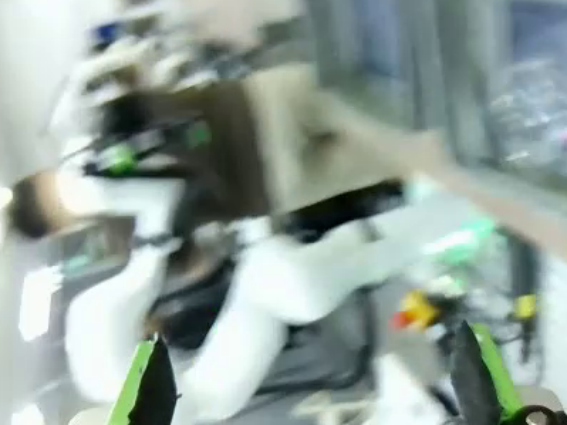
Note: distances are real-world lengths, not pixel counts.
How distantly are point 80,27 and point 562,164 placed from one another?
5873 mm

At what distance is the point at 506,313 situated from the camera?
838 mm

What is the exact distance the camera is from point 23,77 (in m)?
5.198

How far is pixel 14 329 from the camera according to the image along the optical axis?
11.143ft

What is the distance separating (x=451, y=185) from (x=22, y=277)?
13.538 ft

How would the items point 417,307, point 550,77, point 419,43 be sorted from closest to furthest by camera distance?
point 550,77
point 419,43
point 417,307

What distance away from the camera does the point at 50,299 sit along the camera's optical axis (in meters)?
4.261

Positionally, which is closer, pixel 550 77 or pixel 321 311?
pixel 550 77

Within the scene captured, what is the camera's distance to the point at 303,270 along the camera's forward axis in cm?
81.6

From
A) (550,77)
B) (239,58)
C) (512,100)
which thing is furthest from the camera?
(239,58)

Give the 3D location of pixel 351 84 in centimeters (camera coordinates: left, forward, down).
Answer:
(-11.5, 85.6, -21.5)

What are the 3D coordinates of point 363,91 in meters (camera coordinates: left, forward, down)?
(-0.130, 0.835, -0.198)

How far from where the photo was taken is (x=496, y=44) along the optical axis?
19.94 inches

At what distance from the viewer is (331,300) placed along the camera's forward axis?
0.817m

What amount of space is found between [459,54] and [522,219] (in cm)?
21.0

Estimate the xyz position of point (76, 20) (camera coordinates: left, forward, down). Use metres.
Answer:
(2.338, 5.297, -2.162)

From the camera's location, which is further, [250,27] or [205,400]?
[250,27]

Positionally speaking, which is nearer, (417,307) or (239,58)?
(417,307)

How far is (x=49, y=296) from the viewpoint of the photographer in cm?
426.1

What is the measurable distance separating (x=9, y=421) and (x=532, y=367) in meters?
2.969

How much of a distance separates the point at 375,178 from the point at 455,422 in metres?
0.882

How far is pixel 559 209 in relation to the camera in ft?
1.381

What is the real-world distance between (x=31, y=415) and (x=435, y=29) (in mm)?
3532
